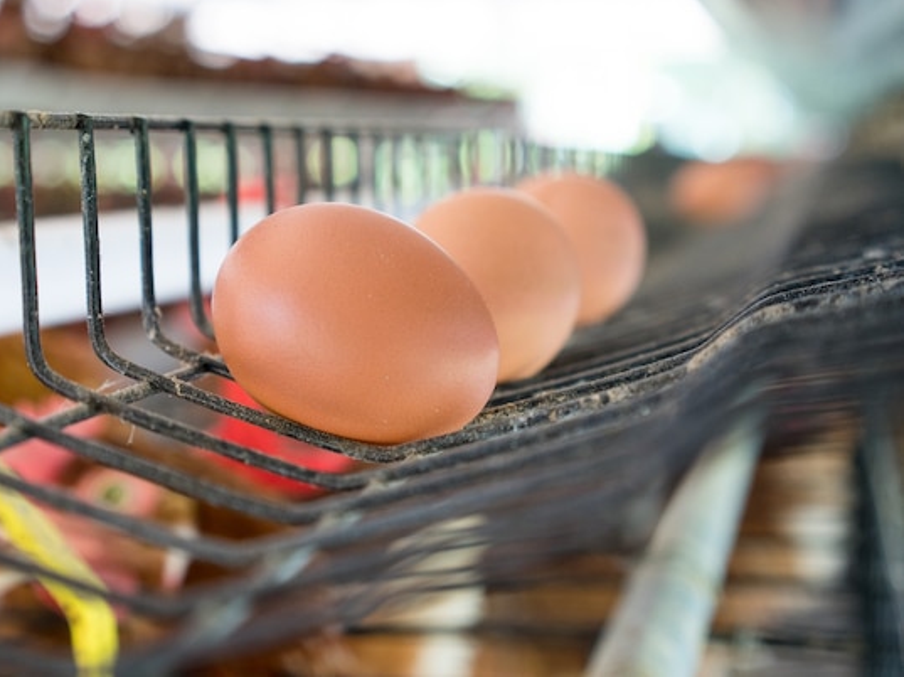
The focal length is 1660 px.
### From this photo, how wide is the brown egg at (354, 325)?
4.3 centimeters

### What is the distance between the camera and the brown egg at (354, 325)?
31.9 centimeters

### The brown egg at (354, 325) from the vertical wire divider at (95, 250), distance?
5.2 centimeters

